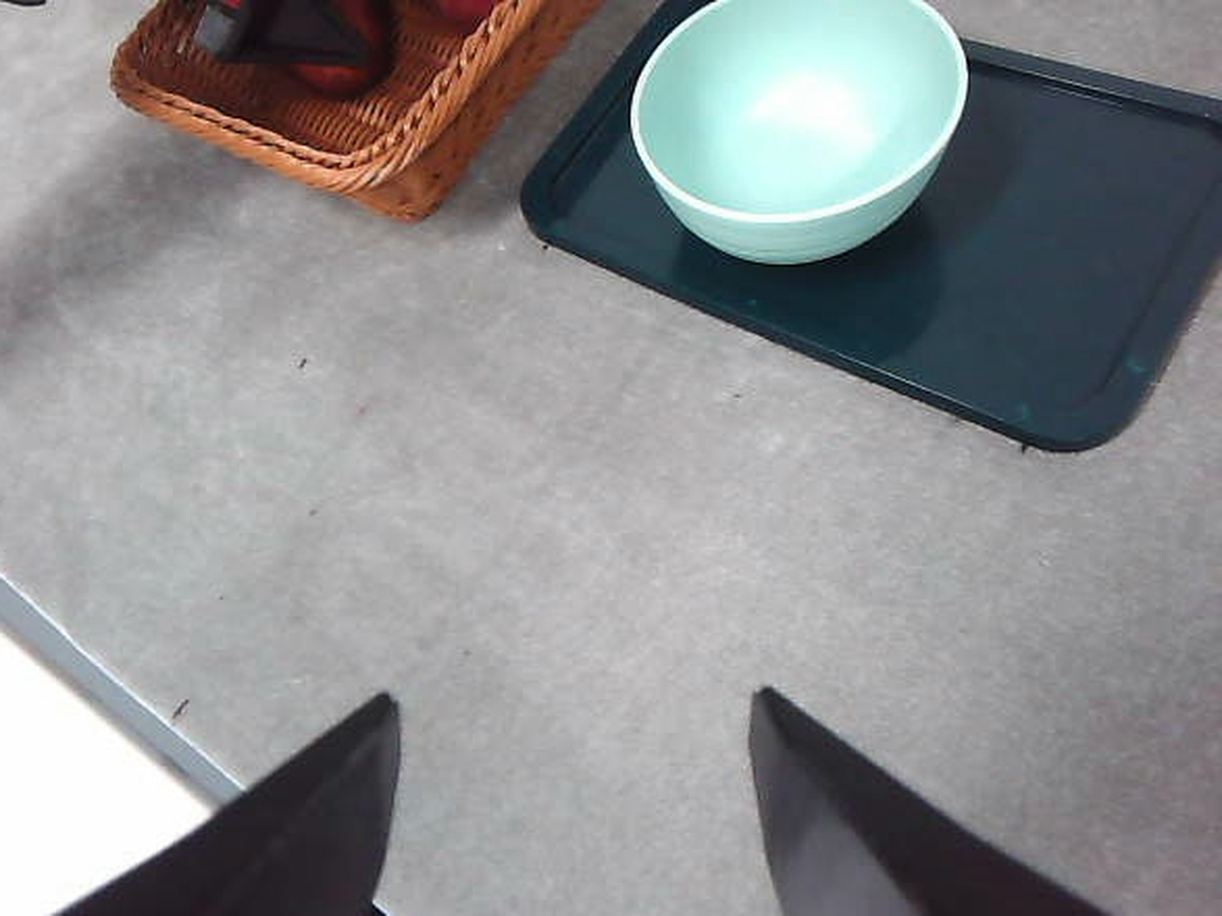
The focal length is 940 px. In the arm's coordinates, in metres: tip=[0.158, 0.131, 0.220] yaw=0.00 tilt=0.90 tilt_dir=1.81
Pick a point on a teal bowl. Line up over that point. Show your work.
Teal bowl: pixel (794, 123)
Where the gripper would land: (755, 890)
Error right in the picture ≈ 0.045 m
Error up in the picture ≈ 0.299 m
Picture right, in the arm's axes = (cos(yaw), sin(yaw)) = (cos(0.00), sin(0.00)) = (1.000, 0.000)
Picture up, in the arm's axes = (-sin(yaw), cos(yaw)) = (0.000, 1.000)
Move = error right * picture right + error up * picture up = 0.045 * (1.000, 0.000) + 0.299 * (0.000, 1.000) = (0.045, 0.299) m
Target = tip + move = (0.158, 0.131) + (0.045, 0.299) = (0.203, 0.430) m
Length of the move = sqrt(0.045^2 + 0.299^2) = 0.302 m
Lined up to begin with (within 0.02 m)? 0.302 >= 0.02, so no
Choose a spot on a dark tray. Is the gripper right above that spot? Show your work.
Dark tray: pixel (1025, 300)
Where the gripper would land: (755, 890)
Error right in the picture ≈ 0.117 m
Error up in the picture ≈ 0.200 m
Picture right, in the arm's axes = (cos(yaw), sin(yaw)) = (cos(0.00), sin(0.00)) = (1.000, 0.000)
Picture up, in the arm's axes = (-sin(yaw), cos(yaw)) = (0.000, 1.000)
Move = error right * picture right + error up * picture up = 0.117 * (1.000, 0.000) + 0.200 * (0.000, 1.000) = (0.117, 0.200) m
Target = tip + move = (0.158, 0.131) + (0.117, 0.200) = (0.275, 0.331) m
Length of the move = sqrt(0.117^2 + 0.200^2) = 0.232 m
Lined up (within 0.02 m)? 0.232 >= 0.02, so no
